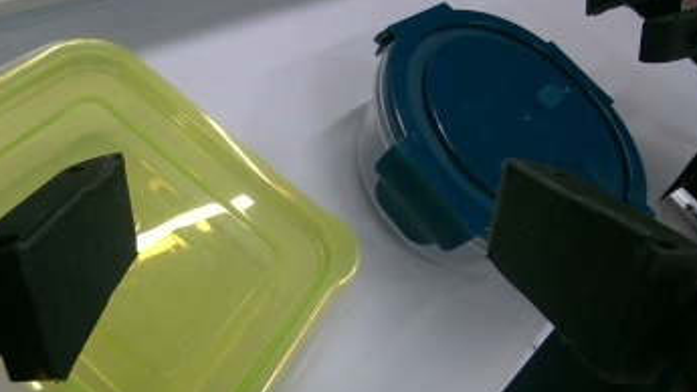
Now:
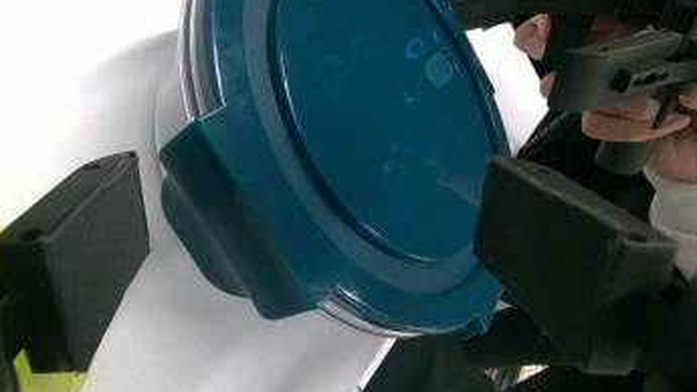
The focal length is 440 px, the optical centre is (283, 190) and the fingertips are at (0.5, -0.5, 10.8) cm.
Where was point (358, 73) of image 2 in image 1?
[485, 108]
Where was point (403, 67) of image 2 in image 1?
[519, 99]
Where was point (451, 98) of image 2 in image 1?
[565, 111]
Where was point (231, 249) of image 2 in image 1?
[421, 213]
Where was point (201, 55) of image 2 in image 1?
[388, 112]
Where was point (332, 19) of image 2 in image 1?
[465, 80]
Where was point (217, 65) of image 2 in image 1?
[398, 116]
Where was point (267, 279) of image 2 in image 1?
[445, 228]
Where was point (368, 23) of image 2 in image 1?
[491, 77]
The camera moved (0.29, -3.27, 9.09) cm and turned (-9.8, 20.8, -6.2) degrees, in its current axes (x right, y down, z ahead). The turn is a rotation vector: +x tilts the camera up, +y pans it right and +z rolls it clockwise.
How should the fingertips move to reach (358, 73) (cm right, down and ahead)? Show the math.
In image 1: (485, 108)
Lens distortion: small, but the shift is too small to rely on once the turn is undone
Depth by eye ~ 13.3 cm
Right of the camera = (x - centre x) * depth / focal length = (358 - 283) * 13.3 / 440 = 2.3 cm
Down from the camera = (y - centre y) * depth / focal length = (73 - 190) * 13.3 / 440 = -3.5 cm
Offset = (right, down, depth) - fingertips = (2.3, -3.5, 13.3) - (0.5, -0.5, 10.8) = (1.8, -3.0, 2.5) cm
Would the fingertips close on that exact spot? no
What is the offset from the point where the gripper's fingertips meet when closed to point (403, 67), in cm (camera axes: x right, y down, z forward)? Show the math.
In image 1: (519, 99)
Lens distortion: too large to triangulate
Depth by eye ~ 15.0 cm
Right of the camera = (x - centre x) * depth / focal length = (403 - 283) * 15.0 / 440 = 4.1 cm
Down from the camera = (y - centre y) * depth / focal length = (67 - 190) * 15.0 / 440 = -4.2 cm
Offset = (right, down, depth) - fingertips = (4.1, -4.2, 15.0) - (0.5, -0.5, 10.8) = (3.6, -3.7, 4.2) cm
Would the fingertips close on that exact spot? no
